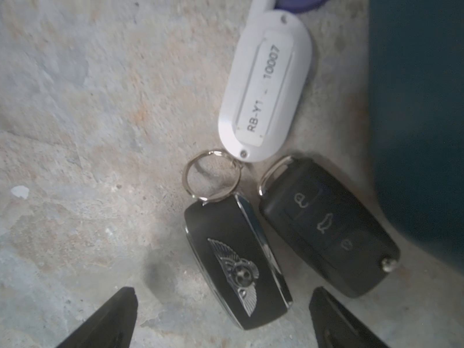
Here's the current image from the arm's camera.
After a quarter turn clockwise of the image, which of the car key near (317, 215) or the white tag near (276, 46) lies closer to the right edge?
A. the white tag
B. the car key
A. the white tag
Rejecting the object shown higher in the frame, which of the car key near (317, 215) or the white tag near (276, 46) would be chosen?
A. the white tag
B. the car key
B. the car key
